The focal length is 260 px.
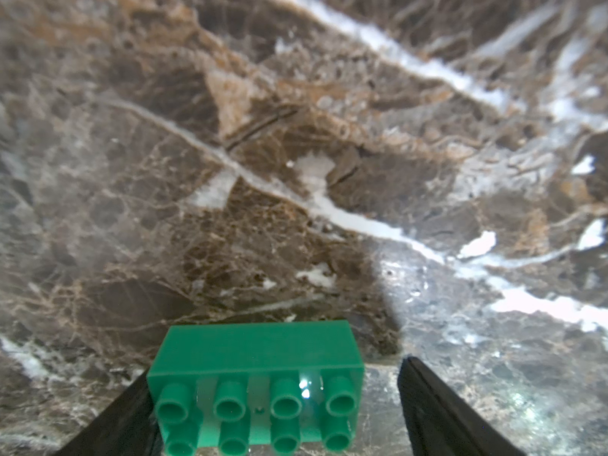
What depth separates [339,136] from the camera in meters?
0.07

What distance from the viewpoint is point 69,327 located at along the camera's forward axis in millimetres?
82

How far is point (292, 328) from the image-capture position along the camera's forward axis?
0.09 metres

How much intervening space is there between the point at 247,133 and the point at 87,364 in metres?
0.10

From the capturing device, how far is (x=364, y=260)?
0.282 ft

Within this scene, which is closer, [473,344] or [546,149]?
[546,149]

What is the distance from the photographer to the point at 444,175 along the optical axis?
0.08 metres

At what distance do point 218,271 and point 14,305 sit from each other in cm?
6.9

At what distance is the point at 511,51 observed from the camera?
70mm

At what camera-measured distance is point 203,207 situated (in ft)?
0.24

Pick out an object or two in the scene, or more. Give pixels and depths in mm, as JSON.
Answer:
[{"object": "loose green brick", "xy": [259, 357], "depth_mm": 74}]

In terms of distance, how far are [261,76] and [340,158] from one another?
0.03 meters

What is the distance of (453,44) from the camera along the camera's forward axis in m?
0.07

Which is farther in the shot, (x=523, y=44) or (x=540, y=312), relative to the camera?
(x=540, y=312)

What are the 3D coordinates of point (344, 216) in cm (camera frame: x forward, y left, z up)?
(8.0, -1.2, 0.3)

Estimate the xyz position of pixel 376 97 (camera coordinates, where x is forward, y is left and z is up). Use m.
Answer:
(0.069, -0.019, 0.032)

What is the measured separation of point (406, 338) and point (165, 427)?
0.09 meters
